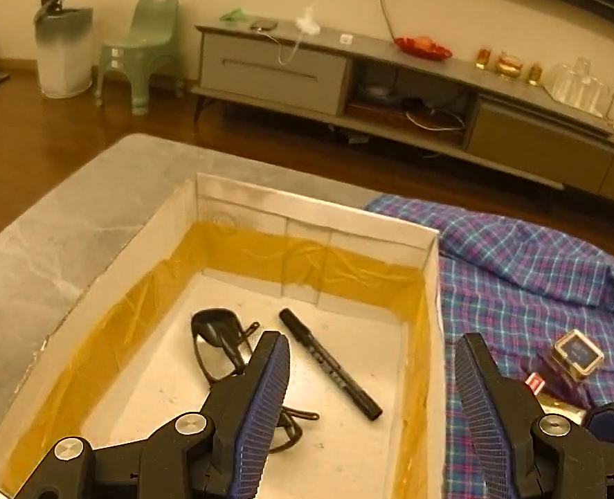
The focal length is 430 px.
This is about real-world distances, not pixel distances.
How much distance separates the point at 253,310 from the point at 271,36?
1324mm

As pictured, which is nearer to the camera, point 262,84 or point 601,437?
point 601,437

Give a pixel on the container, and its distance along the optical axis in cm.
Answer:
(305, 223), 36.9 cm

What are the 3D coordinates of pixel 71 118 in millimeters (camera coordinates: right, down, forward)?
(-1150, -603, 1762)

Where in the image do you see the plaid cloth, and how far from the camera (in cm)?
[547,272], 49.5 cm

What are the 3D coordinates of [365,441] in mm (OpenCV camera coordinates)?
(42, 154, 316)

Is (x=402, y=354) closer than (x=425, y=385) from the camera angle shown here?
No

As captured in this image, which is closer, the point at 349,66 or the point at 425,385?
the point at 425,385

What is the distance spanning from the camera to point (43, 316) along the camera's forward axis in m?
0.370

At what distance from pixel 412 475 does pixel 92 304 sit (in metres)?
0.225

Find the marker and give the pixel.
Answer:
(329,363)

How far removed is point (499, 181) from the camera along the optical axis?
166.9cm

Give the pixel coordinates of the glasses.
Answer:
(219, 341)

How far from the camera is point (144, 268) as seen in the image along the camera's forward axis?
31.5 centimetres

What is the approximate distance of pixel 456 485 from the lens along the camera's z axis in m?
0.287

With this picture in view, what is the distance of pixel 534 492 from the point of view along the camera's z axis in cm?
5.9

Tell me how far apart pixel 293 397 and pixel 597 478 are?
30.8cm

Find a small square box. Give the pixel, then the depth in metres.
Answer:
(579, 355), 0.338 metres

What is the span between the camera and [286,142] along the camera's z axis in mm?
1739

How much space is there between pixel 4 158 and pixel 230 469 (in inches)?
75.41

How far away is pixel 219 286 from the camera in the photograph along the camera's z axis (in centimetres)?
43.2

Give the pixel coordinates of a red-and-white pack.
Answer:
[535,384]

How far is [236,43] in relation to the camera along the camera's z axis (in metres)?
1.495
